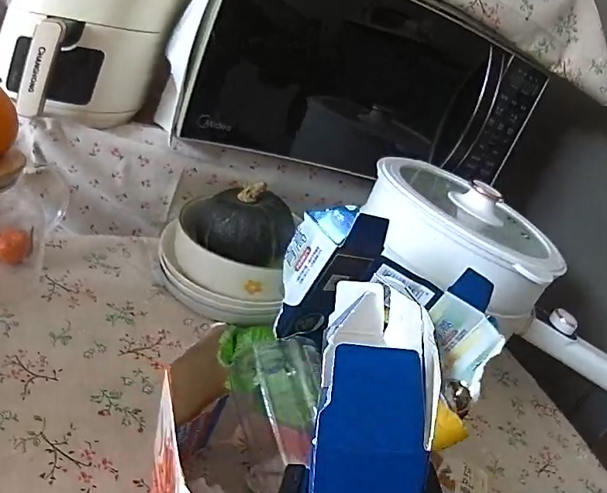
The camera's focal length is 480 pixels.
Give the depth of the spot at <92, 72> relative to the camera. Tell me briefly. Roughly 0.534 m.
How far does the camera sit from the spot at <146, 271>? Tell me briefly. About 0.505 m from the camera.
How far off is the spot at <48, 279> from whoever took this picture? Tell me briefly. Somewhere near 0.439 m.
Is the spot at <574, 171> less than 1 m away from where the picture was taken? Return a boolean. True
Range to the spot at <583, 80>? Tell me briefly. About 0.554 m.
